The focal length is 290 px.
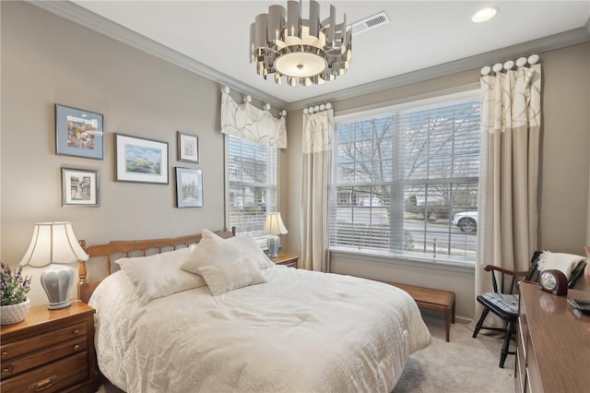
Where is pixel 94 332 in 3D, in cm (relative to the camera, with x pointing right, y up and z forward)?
(-143, -97, 204)

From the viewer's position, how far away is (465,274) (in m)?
3.19

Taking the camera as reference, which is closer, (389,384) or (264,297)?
(389,384)

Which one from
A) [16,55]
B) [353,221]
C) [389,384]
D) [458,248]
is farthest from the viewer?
[353,221]

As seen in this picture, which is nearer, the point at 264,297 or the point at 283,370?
the point at 283,370

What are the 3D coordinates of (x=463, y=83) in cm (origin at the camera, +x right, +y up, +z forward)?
(185, 124, 315)

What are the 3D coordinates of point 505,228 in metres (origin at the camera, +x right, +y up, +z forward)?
(2.09, -0.32, 2.85)

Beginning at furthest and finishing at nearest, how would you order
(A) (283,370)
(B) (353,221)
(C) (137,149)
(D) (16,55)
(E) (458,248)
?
(B) (353,221) → (E) (458,248) → (C) (137,149) → (D) (16,55) → (A) (283,370)

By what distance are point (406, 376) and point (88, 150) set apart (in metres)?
3.12

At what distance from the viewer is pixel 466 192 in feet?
10.5

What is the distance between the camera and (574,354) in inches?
39.5

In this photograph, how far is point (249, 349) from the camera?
4.51ft

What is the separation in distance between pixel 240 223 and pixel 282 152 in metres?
1.35

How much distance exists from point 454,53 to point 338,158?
180 centimetres

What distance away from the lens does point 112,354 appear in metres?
1.87

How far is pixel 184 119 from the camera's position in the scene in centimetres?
311

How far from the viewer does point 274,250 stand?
3.81m

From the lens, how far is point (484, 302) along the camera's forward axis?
2.64 meters

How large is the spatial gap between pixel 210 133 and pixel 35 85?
158 centimetres

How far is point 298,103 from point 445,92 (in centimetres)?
201

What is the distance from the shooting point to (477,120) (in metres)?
3.16

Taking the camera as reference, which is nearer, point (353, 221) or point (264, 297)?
point (264, 297)

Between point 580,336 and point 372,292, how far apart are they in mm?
1189
